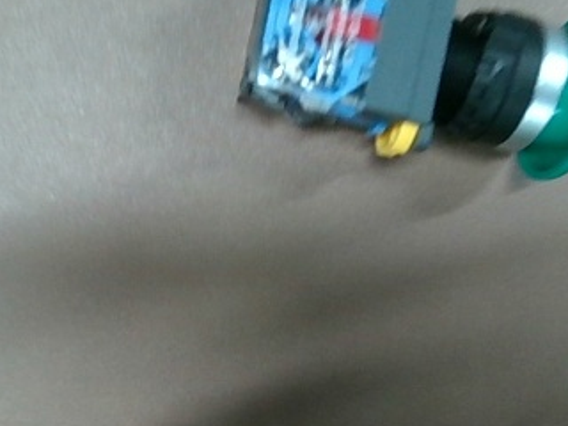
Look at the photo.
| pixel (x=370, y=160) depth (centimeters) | 18 |
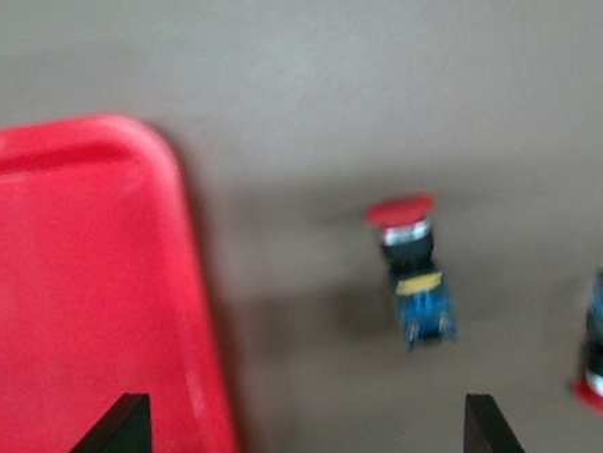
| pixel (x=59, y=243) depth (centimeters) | 32 |
